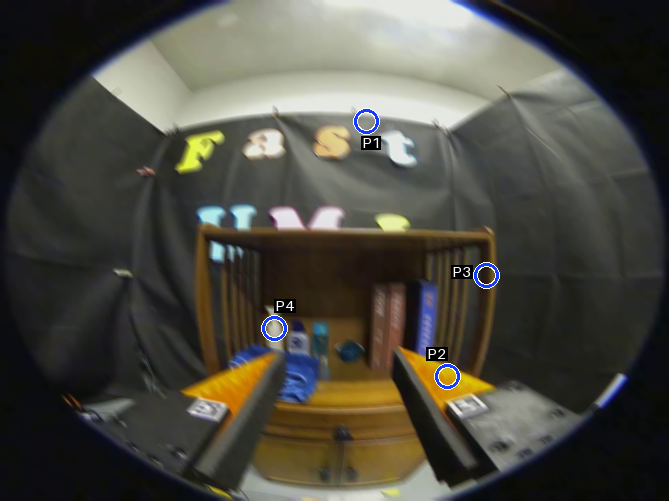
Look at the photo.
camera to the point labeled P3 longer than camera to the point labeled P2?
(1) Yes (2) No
(1)

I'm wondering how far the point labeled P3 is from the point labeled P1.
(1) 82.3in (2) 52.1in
(2)

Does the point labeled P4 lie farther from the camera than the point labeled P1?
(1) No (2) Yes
(1)

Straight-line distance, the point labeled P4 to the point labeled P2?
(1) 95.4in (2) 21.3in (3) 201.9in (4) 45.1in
(2)

